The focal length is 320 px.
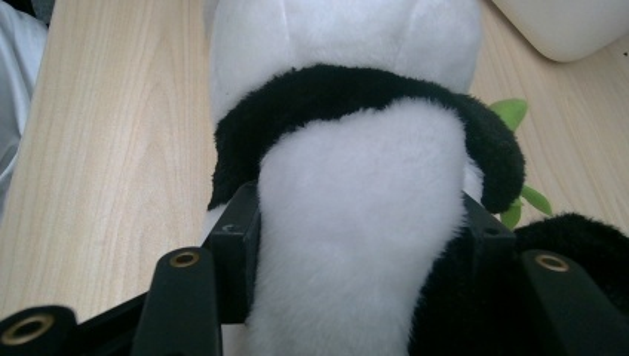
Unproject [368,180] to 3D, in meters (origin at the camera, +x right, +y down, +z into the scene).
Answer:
(0.013, 0.001, 0.075)

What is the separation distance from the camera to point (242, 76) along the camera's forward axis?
0.094 metres

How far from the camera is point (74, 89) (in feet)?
0.647

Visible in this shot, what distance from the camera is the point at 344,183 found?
7.6 cm

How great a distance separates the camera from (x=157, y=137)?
198mm

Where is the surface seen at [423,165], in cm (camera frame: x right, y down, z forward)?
(2.6, -0.3, 7.6)

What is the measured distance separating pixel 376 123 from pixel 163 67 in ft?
0.622

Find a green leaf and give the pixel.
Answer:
[512, 111]

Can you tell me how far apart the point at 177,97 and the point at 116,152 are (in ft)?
0.168

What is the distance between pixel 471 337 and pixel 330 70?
7.1 centimetres

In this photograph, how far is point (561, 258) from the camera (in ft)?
0.216

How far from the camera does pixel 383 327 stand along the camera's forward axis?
0.065 metres

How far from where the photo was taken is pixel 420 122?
3.17 inches

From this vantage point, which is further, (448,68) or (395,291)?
(448,68)

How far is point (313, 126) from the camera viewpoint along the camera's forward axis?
0.083 m

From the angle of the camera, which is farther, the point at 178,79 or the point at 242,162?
the point at 178,79

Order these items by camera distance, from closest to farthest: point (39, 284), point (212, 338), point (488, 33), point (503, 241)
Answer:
point (212, 338) → point (503, 241) → point (39, 284) → point (488, 33)

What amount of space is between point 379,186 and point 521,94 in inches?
11.00
